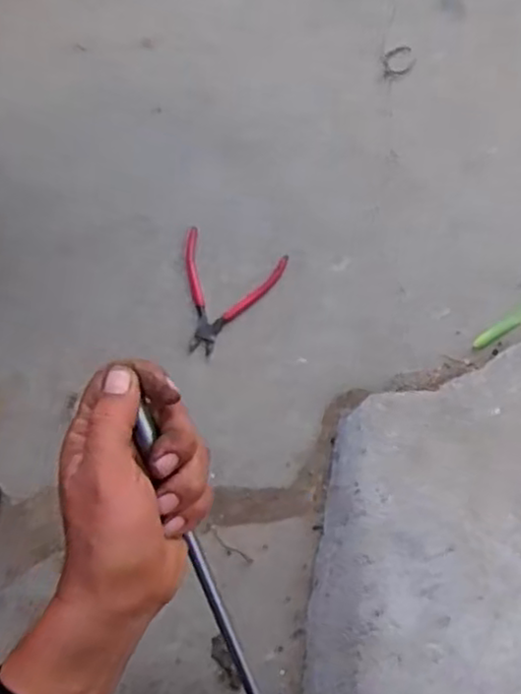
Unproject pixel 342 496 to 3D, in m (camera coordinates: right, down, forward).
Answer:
(0.085, 0.155, 0.712)

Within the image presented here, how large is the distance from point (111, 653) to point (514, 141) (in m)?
0.740

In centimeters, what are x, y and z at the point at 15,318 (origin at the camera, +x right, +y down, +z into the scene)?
(-27.1, -2.8, 81.5)

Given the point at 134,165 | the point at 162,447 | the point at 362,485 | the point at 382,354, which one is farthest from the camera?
the point at 134,165

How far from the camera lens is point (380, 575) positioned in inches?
25.51

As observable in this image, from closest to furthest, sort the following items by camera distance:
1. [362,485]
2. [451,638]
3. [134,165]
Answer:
[451,638] → [362,485] → [134,165]

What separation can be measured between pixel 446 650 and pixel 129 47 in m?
0.766

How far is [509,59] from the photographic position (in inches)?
34.76

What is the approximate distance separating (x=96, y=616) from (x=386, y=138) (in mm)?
688

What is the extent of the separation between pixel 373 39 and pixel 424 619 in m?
0.686

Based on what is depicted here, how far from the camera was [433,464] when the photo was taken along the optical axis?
695 millimetres

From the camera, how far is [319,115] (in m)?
0.871

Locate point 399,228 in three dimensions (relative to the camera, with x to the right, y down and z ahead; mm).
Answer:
(161, -134, 821)

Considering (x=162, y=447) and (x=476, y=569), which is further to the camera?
(x=476, y=569)

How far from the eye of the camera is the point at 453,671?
0.612 m

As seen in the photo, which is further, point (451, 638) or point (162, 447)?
point (451, 638)

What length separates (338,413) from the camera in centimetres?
76.9

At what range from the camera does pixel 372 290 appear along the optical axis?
2.631 feet

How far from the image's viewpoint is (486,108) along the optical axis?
86.5cm

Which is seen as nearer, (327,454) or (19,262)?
(327,454)

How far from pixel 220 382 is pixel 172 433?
15.97 inches

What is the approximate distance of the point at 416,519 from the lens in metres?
0.670

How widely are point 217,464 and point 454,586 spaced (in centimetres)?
26.9
